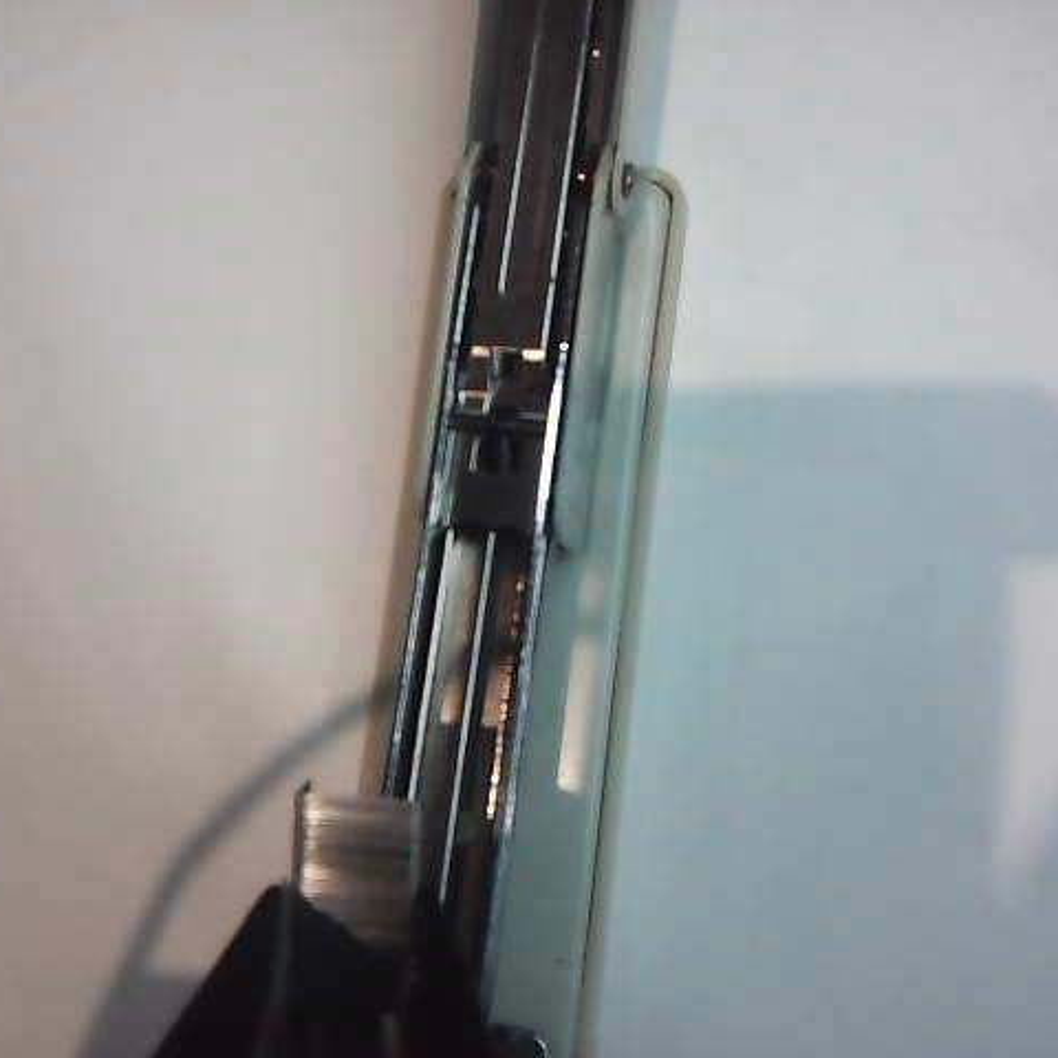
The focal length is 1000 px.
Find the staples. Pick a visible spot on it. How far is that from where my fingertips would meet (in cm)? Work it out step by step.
Where the fingertips would meet: pixel (346, 916), depth ≈ 9.6 cm
Staples: pixel (349, 854), depth ≈ 10.0 cm
Forward = object depth - fingertip depth = 10.0 - 9.6 = 0.4 cm
Right of the fingertips ≈ 0.0 cm
Down from the fingertips ≈ -0.5 cm
Straight-line distance = sqrt(forward^2 + right^2 + down^2) = sqrt(0.4^2 + 0.0^2 + (-0.5)^2) = 0.6 cm
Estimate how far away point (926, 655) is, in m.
0.136
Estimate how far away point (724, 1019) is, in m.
0.137
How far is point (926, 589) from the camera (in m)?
0.137
